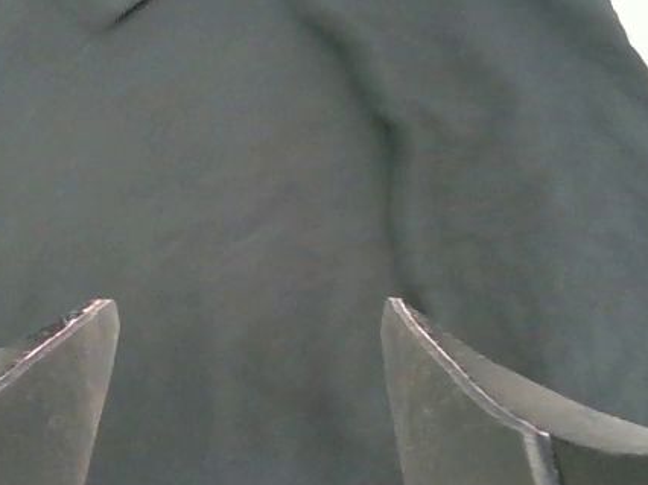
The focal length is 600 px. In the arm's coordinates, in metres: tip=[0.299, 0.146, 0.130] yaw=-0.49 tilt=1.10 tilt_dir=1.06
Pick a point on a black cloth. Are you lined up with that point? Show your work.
Black cloth: pixel (260, 108)
Going straight down, the gripper lands at: (249, 342)
Error right in the image ~ 0.004 m
Error up in the image ~ 0.109 m
Image right, in the arm's axes = (cos(yaw), sin(yaw)) = (cos(-0.49), sin(-0.49)) = (0.882, -0.471)
Image up, in the arm's axes = (-sin(yaw), cos(yaw)) = (0.471, 0.882)
Move = error right * image right + error up * image up = 0.004 * (0.882, -0.471) + 0.109 * (0.471, 0.882) = (0.055, 0.094) m
Goal = tip + move = (0.299, 0.146) + (0.055, 0.094) = (0.354, 0.240) m
Length of the move = sqrt(0.055**2 + 0.094**2) = 0.109 m
Lined up (within 0.02 m)? 0.109 >= 0.02, so no
